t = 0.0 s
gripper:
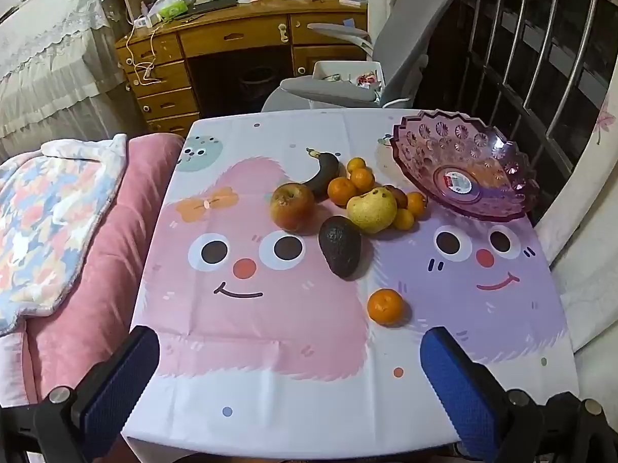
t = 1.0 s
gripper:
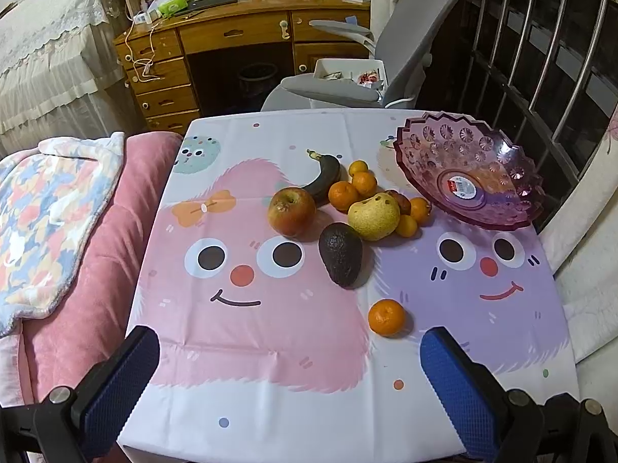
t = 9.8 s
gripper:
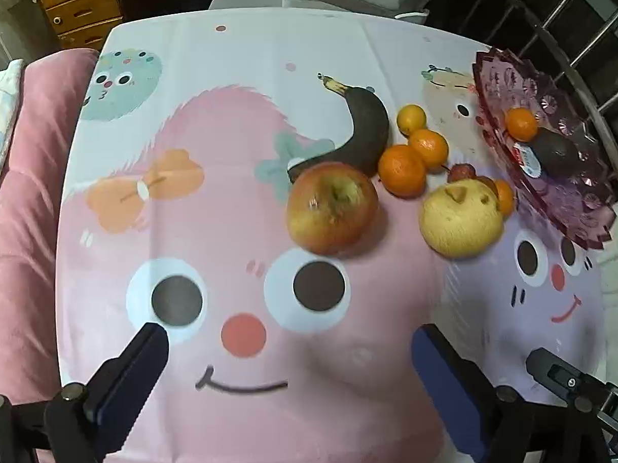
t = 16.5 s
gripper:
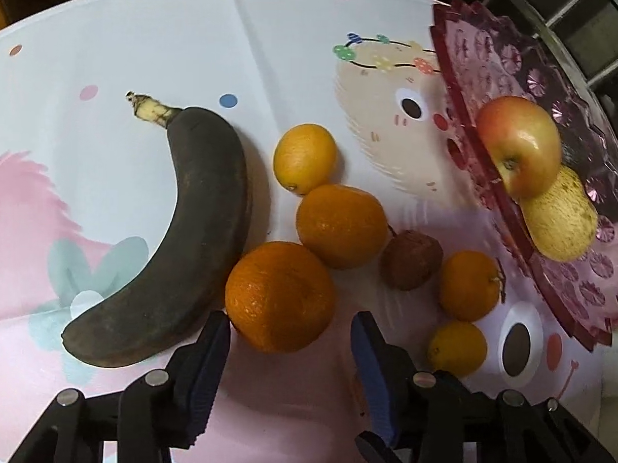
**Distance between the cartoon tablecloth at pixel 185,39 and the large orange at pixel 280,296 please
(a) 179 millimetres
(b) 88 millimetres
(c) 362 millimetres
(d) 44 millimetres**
(a)

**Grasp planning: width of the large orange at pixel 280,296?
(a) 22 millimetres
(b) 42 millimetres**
(b)

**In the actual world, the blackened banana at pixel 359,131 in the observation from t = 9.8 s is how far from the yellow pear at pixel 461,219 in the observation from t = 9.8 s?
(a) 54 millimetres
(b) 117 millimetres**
(b)

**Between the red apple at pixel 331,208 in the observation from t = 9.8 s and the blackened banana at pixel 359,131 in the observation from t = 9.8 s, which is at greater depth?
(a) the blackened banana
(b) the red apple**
(a)

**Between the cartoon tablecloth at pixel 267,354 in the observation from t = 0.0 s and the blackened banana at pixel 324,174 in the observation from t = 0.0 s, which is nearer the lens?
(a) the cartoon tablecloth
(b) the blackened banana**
(a)

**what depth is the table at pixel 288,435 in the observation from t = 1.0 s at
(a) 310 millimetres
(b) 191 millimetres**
(a)

